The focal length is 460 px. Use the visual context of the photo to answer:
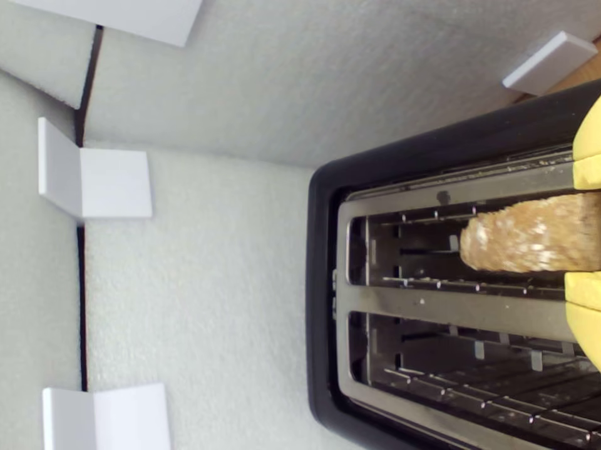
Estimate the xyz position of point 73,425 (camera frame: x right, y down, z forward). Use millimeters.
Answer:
(-161, 143, 335)

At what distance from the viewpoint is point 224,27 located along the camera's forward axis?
0.38 meters

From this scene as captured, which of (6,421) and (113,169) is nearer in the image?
(6,421)

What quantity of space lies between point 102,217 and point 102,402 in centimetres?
15.9

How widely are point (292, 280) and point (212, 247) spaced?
0.09 metres

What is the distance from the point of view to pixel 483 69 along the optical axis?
18.25 inches

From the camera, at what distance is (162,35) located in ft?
1.22

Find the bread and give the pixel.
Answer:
(529, 234)

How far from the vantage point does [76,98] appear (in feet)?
1.37

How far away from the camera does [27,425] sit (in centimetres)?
29.9

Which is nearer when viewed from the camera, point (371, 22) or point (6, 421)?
point (6, 421)

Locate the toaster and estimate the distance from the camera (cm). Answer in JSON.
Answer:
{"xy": [322, 250], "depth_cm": 37.4}

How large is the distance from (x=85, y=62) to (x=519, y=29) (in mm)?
378

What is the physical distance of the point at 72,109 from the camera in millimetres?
431

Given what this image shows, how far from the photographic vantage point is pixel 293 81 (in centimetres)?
44.0

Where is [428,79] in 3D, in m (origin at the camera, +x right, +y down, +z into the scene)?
(0.129, -0.147, 0.466)

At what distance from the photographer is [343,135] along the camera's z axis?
0.53 metres

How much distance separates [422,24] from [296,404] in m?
0.36

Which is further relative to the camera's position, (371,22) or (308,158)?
(308,158)
